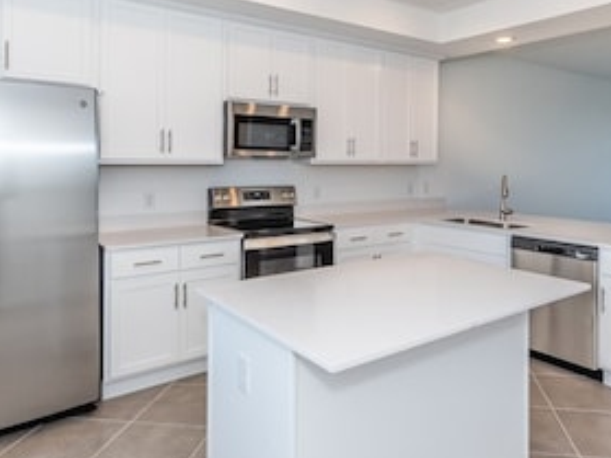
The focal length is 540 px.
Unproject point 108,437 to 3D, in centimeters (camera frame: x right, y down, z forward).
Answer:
(-96, 99, 295)

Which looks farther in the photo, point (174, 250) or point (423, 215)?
point (423, 215)

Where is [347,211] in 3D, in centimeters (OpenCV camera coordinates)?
(39, -19, 475)

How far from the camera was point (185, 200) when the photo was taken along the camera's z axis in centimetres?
398

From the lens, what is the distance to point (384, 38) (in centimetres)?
419

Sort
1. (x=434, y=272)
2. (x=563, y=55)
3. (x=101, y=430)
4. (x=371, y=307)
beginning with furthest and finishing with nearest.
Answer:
(x=563, y=55)
(x=101, y=430)
(x=434, y=272)
(x=371, y=307)

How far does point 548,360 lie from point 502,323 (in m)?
1.78

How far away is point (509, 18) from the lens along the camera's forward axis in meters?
3.71

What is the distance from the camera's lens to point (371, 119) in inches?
177

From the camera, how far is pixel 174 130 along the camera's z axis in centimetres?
357

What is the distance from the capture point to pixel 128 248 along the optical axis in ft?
10.4

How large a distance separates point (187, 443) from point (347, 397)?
4.53 feet

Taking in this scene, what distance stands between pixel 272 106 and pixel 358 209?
1386 millimetres

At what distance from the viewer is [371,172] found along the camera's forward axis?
4903 mm

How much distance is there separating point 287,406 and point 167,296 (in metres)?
1.88

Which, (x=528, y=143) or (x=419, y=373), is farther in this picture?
(x=528, y=143)

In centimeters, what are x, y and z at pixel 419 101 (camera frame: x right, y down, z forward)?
(107, -120, 479)

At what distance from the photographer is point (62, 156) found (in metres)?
2.85

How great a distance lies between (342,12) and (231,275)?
200cm

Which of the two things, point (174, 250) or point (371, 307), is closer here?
point (371, 307)

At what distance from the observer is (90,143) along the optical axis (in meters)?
2.93

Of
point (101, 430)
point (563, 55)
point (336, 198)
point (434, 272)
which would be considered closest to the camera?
point (434, 272)

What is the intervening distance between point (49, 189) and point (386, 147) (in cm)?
275
